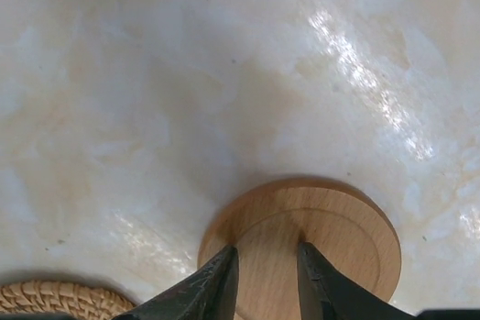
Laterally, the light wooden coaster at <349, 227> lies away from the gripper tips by 1.4 inches right.
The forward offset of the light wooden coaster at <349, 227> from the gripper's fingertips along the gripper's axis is 0.3 inches.
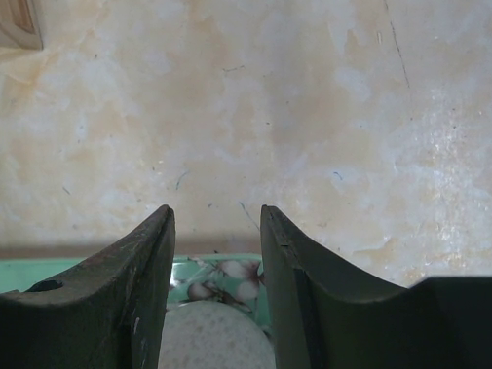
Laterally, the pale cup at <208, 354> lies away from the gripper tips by 0.3 inches left.
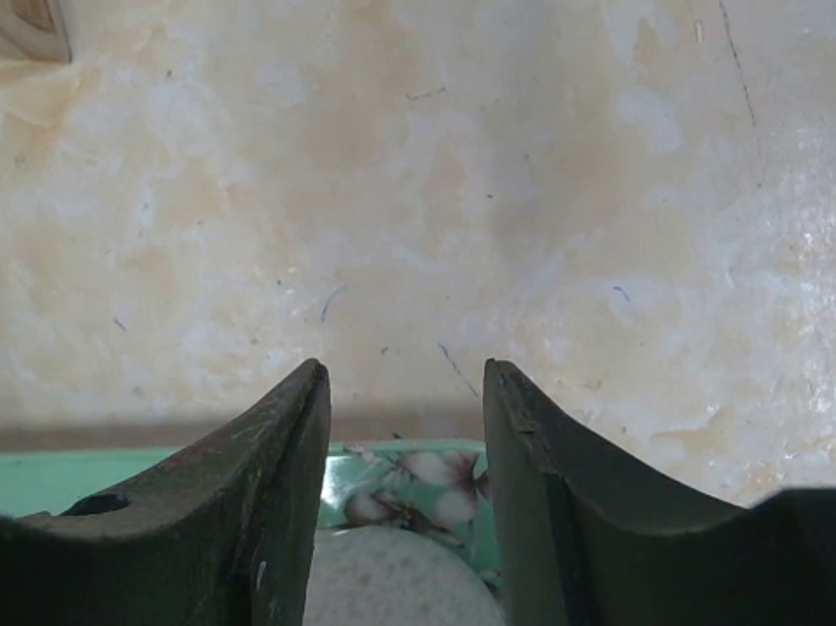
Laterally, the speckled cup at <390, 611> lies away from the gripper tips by 0.3 inches left.
